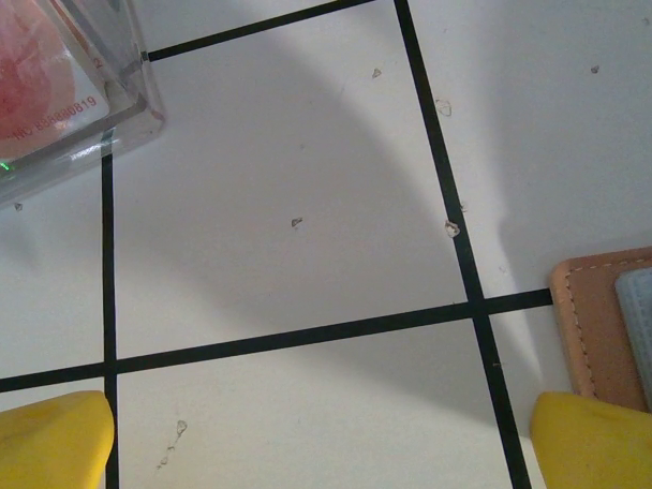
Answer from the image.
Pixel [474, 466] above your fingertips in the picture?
No.
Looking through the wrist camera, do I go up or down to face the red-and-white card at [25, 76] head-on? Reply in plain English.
Go up.
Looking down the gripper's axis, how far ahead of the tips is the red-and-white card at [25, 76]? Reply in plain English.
6.0 centimetres ahead.
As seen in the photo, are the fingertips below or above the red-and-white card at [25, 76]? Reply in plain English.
In the photo, the fingertips are below the red-and-white card at [25, 76].
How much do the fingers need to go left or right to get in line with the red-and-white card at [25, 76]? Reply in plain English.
My estimate is 8.3 centimetres to the left.
